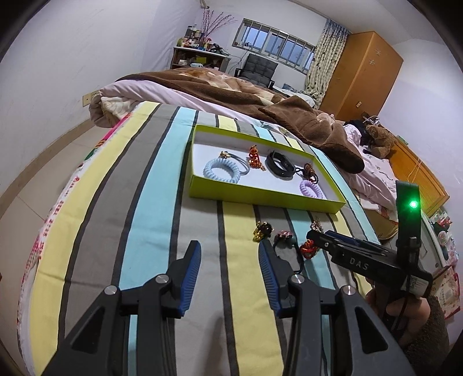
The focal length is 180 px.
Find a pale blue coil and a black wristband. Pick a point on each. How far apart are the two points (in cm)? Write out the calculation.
Pale blue coil: at (219, 162), depth ~ 27.2 cm
Black wristband: at (288, 170), depth ~ 33.3 cm
Difference across the image ~ 13.2 cm
Depth difference = 33.3 - 27.2 = 6.1 cm
Total distance = sqrt(difference across the image**2 + depth difference**2) = sqrt(13.2**2 + 6.1**2) = 14.5 cm
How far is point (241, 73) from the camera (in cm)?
208.9
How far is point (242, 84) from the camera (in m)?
1.071
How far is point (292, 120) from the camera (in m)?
0.714
